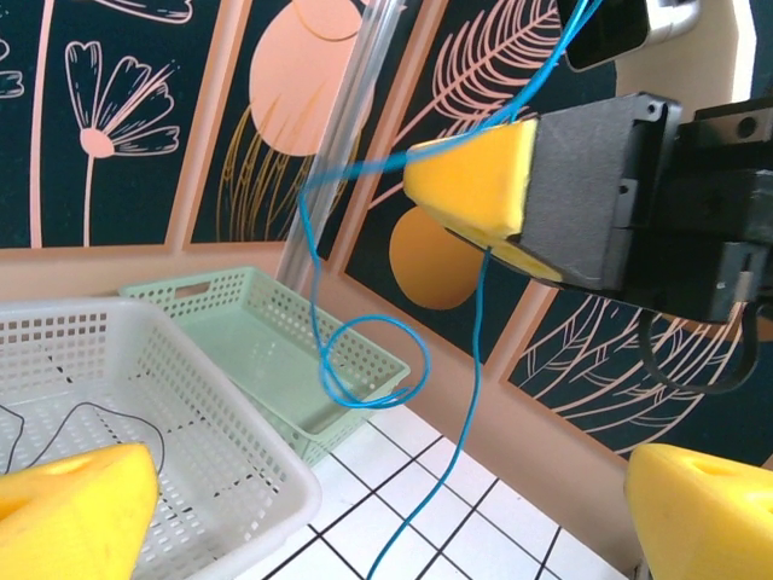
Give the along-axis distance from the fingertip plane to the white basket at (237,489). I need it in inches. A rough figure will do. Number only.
10
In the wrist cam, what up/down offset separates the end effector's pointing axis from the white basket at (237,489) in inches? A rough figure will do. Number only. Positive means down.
+12
